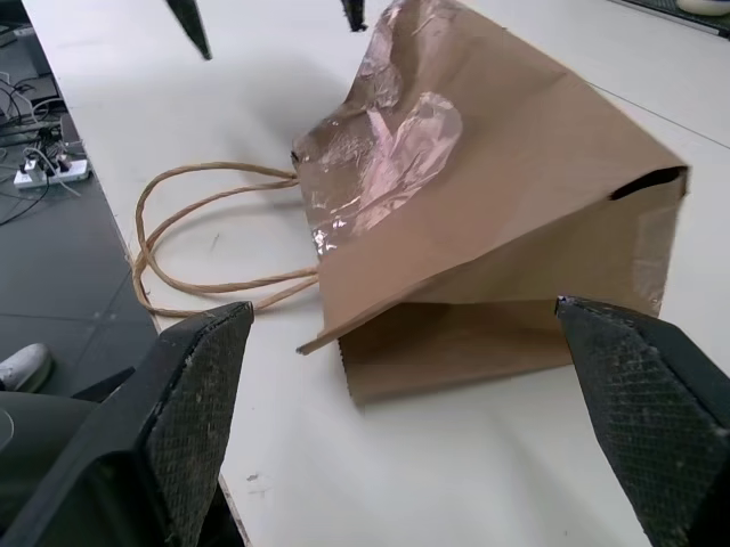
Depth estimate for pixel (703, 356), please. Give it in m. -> 0.069
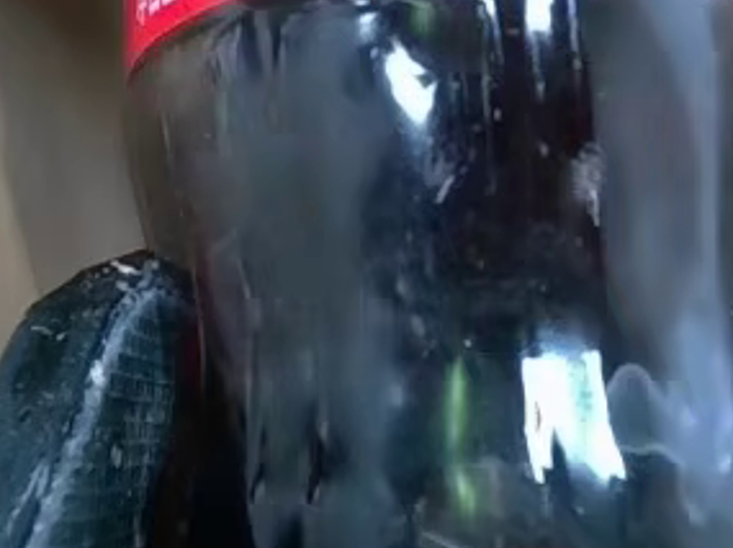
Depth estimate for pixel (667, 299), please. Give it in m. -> 0.071
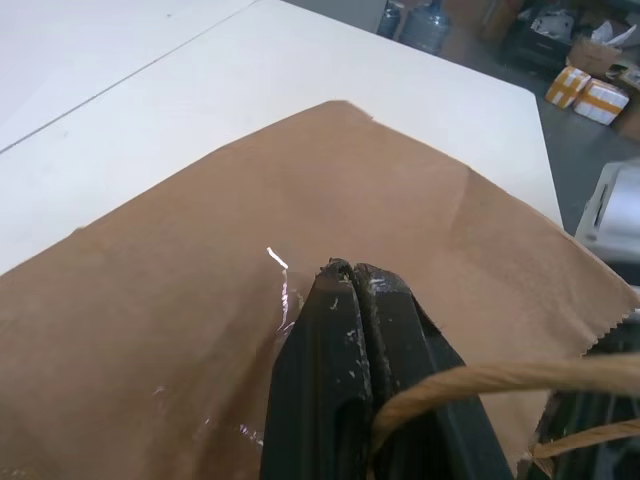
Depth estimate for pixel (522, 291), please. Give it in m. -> 0.121
